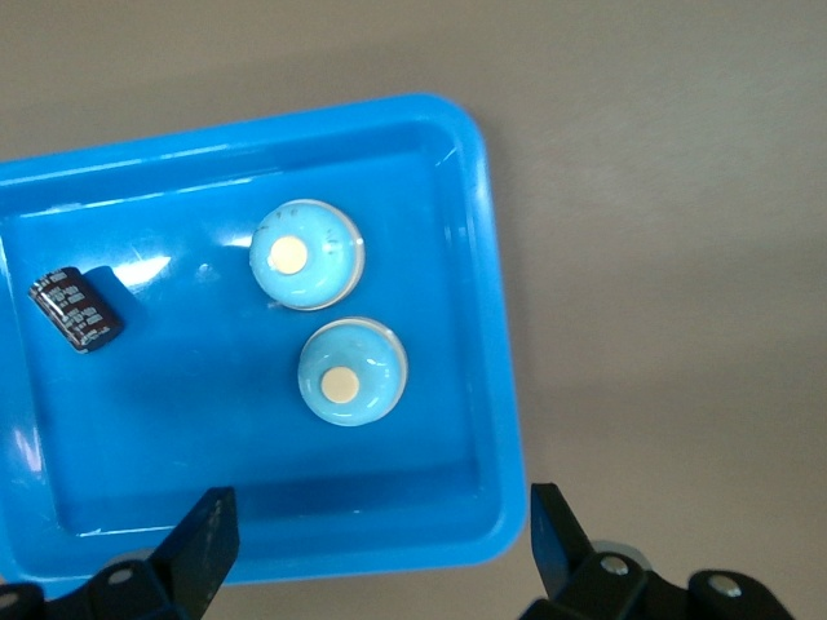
How broad is the bells?
A. 1 cm B. 3 cm C. 6 cm
C.

